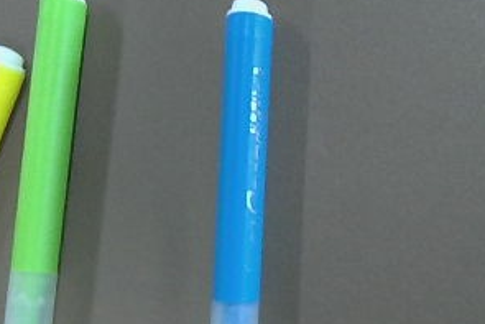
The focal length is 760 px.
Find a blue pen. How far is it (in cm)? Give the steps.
Position in the image: (249, 22)
Edges: (218, 208), (264, 210)
Span in the image = √((264 − 218)² + (210 − 208)²) = 46 px
True span ≈ 1.5 cm
Distance from the camera = focal length × true span / span in the image = 760 × 1.5 / 46 = 24.8 cm
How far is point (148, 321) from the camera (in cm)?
25.2
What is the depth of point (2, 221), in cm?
26.2
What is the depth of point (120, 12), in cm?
26.6
